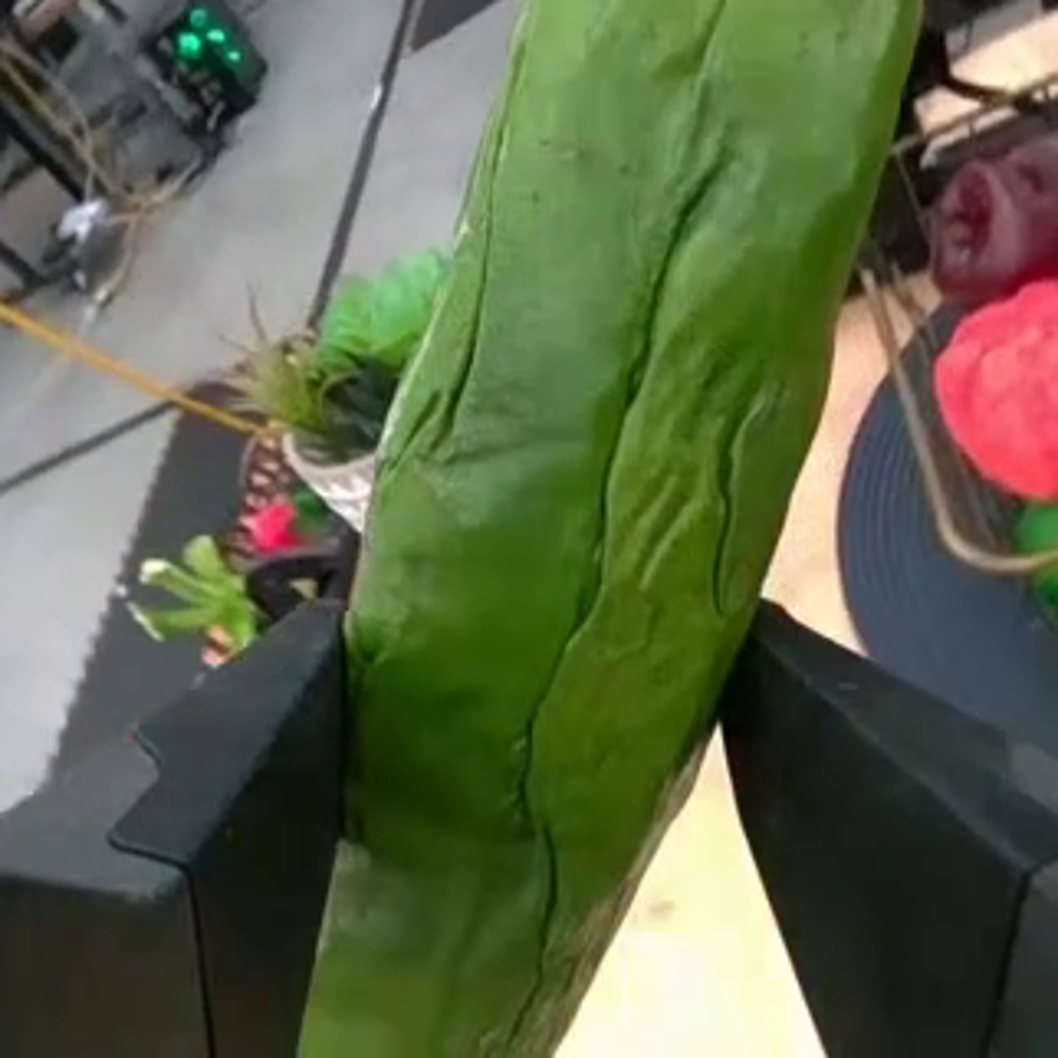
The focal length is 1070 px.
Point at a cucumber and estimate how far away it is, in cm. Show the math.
Pixel: (606, 412)
Edge pixels: (397, 397), (780, 518)
Span in the image = √((780 - 397)² + (518 - 397)²) = 402 px
Physical span ≈ 3.5 cm
Depth = focal length × physical span / span in the image = 1070 × 3.5 / 402 = 9.3 cm
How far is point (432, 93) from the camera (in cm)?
358.1
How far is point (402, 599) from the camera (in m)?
0.094
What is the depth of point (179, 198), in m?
4.520
